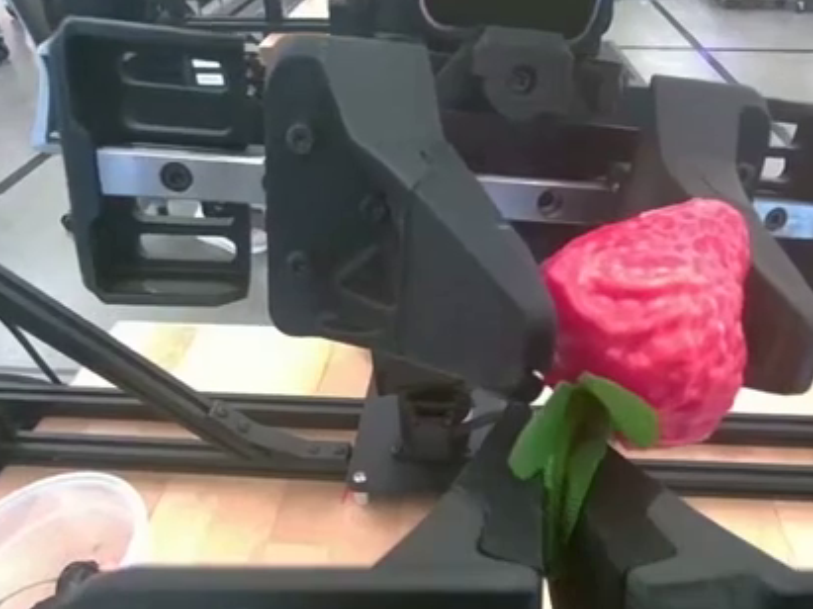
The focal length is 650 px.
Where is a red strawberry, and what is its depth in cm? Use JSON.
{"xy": [647, 275], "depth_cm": 8.9}
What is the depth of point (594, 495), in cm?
7.5
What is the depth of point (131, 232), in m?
0.14
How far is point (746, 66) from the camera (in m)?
3.84
